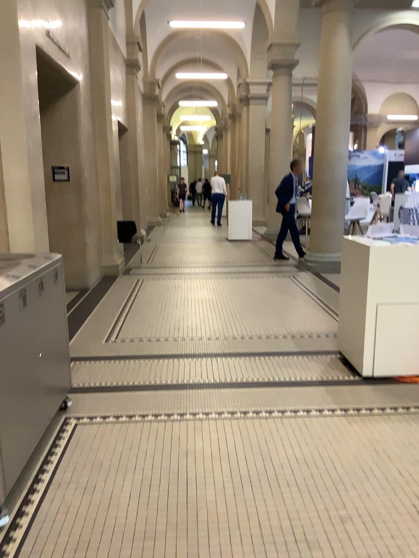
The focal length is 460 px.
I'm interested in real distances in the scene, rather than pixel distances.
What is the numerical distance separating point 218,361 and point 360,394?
3.83ft

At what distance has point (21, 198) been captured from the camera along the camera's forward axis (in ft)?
10.5

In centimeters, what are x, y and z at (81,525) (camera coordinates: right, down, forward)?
(-55, 110, 201)

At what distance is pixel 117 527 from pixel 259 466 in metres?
0.78

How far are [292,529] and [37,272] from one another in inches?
68.0

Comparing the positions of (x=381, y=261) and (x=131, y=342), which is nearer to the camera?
(x=381, y=261)

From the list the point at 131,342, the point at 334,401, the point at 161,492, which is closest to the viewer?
the point at 161,492

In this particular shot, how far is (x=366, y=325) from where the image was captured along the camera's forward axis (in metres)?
3.32

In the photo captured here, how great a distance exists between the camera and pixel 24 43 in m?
3.88

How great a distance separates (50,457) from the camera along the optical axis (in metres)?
2.50

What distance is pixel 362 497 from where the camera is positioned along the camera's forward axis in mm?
2174

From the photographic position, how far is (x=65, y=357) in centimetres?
282

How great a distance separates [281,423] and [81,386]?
1.49 m

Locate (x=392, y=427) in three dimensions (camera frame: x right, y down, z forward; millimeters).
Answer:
(1121, 940, 2822)

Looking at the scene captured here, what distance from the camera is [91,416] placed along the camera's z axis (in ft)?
9.70

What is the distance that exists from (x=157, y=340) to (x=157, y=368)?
651mm

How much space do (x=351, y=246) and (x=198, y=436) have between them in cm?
194

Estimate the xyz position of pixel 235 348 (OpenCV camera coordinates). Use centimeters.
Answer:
(24, 68, 414)

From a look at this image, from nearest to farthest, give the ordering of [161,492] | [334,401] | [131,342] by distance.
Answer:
[161,492], [334,401], [131,342]

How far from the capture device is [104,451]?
2.57 m

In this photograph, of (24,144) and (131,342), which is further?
(131,342)

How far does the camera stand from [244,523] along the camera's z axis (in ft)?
6.60
